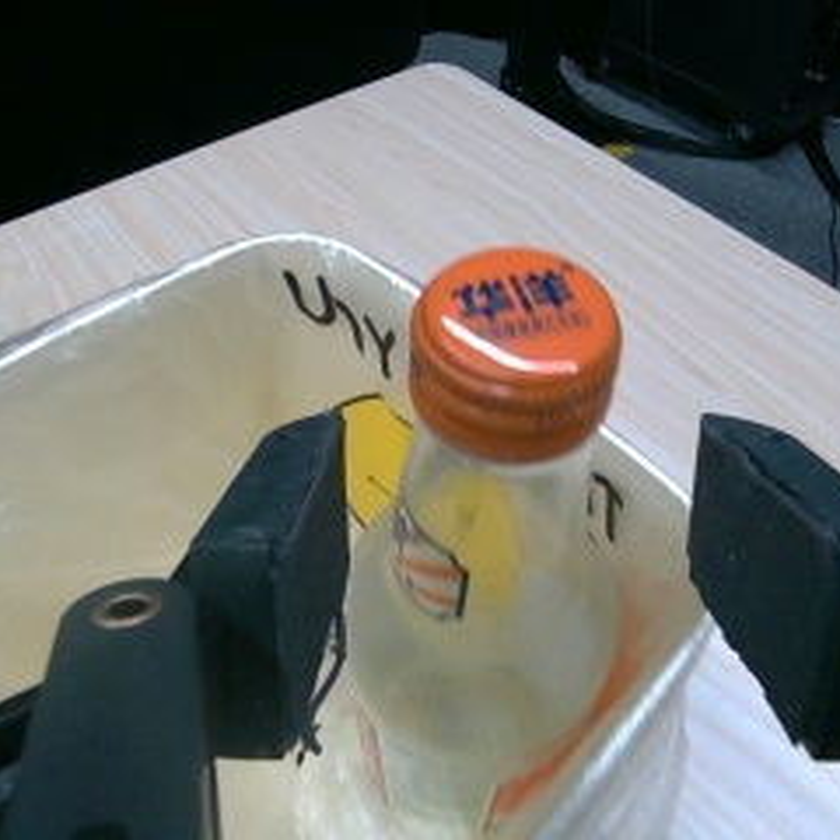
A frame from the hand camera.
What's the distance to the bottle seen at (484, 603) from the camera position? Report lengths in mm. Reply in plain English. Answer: Seen from the camera, the bottle seen at (484, 603) lies at a depth of 111 millimeters.
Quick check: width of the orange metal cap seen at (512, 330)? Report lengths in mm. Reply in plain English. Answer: To grasp the orange metal cap seen at (512, 330), the gripper must open about 26 millimeters.
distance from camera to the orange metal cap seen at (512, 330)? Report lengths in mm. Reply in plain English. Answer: The estimated depth of the orange metal cap seen at (512, 330) from the camera is 94 millimeters.
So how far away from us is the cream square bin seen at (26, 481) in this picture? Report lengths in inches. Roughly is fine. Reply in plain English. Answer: The camera is separated from the cream square bin seen at (26, 481) by 8 inches.
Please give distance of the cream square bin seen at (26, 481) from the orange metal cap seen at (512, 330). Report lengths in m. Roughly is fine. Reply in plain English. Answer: The estimated distance from the orange metal cap seen at (512, 330) to the cream square bin seen at (26, 481) is 0.16 meters.
